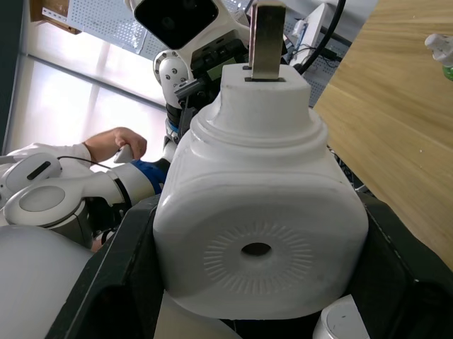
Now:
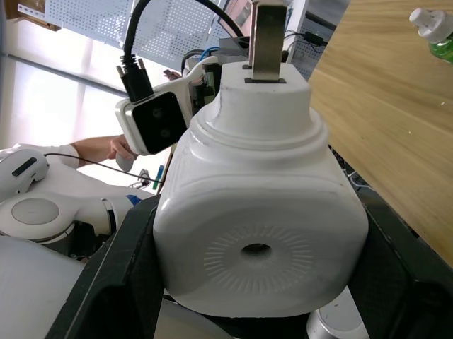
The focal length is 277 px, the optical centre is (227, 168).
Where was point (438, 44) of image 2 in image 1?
[451, 68]
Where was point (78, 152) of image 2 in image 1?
[90, 152]
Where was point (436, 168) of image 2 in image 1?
[446, 187]
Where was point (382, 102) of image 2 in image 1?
[394, 120]
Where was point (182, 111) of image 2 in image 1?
hidden
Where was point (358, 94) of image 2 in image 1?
[371, 111]
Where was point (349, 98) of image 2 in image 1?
[361, 114]
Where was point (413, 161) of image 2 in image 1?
[423, 179]
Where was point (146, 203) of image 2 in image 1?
on the gripper
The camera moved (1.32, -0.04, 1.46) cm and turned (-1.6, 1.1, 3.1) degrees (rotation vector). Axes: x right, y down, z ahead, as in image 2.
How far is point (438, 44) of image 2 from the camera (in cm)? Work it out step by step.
In image 1: (451, 68)
Lens distortion: too large to triangulate
Estimated depth ~ 30.8 cm
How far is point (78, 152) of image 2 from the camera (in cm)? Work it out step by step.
In image 1: (90, 152)
Lens distortion: small
Without the rotation = (90, 152) rotated by (1.6, -1.1, -3.1) degrees = (82, 152)
Disparity in x = 82 - 78 = 4 px, too small to triangulate
Estimated depth ~ 79.7 cm
